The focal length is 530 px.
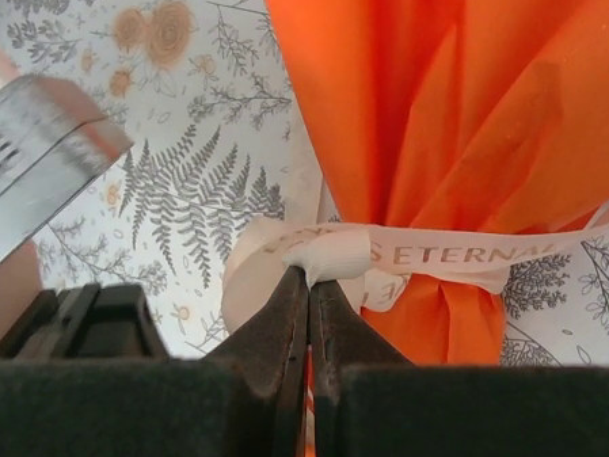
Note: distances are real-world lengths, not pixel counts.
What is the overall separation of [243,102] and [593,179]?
213 millimetres

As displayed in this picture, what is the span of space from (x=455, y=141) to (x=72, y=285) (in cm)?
33.1

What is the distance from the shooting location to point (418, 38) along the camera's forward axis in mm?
228

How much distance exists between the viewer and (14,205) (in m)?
0.112

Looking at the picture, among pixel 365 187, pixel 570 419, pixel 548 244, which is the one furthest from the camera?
pixel 365 187

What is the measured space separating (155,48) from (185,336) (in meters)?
0.198

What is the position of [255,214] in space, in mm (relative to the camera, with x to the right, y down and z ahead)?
(-29, -8, 320)

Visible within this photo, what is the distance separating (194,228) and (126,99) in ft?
0.375

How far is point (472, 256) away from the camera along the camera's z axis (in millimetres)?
192

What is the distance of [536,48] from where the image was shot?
0.613ft

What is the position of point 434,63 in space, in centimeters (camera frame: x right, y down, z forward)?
(5.4, -6.9, 21.7)

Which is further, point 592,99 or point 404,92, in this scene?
point 404,92

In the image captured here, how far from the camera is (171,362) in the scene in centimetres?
3.6

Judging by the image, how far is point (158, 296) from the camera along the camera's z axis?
36.7 centimetres

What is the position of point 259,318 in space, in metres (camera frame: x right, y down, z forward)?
(-0.009, 0.017, 0.104)

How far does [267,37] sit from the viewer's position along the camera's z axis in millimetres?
313

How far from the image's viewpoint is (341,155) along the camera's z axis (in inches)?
8.79

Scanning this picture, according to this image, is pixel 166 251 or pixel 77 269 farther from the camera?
pixel 77 269

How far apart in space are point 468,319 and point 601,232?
73 millimetres

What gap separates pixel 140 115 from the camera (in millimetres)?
375

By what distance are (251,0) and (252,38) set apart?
24mm

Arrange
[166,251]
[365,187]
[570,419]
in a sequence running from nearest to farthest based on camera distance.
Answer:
[570,419]
[365,187]
[166,251]

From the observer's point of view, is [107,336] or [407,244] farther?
[407,244]
